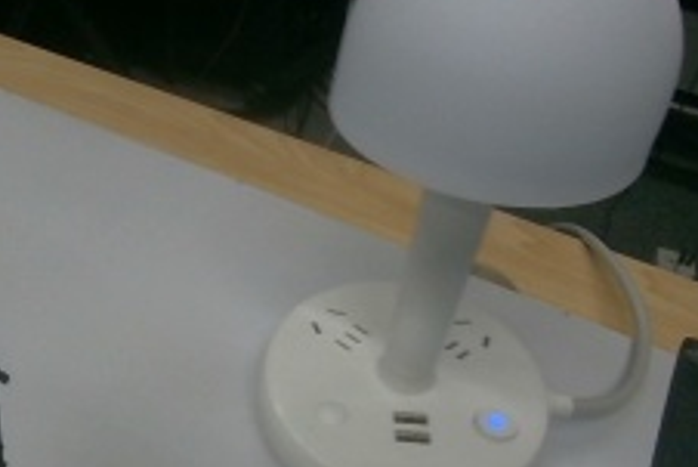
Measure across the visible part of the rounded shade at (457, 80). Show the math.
True span ≈ 8.4 cm
Edges: (335, 80), (674, 80)
Span in pixels = 674 − 335 = 339 px
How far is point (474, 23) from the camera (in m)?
0.15
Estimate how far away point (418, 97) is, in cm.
16.1
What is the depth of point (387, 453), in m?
0.25
